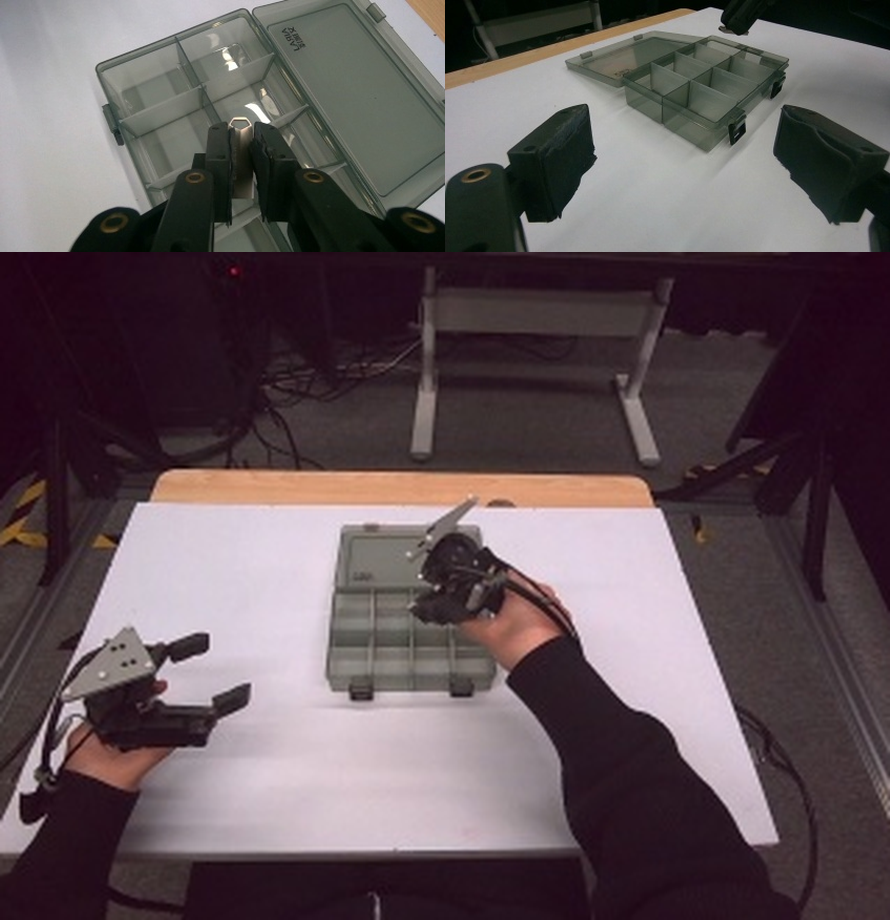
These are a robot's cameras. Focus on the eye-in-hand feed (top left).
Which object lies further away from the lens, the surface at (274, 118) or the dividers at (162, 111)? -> That's the surface at (274, 118).
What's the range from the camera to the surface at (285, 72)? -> Depth: 17.6 cm.
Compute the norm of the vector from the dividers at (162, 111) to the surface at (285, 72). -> Roughly 9.9 cm in a straight line.
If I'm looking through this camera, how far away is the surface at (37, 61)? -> 21.1 cm or so.
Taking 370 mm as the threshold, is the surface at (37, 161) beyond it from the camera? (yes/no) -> no
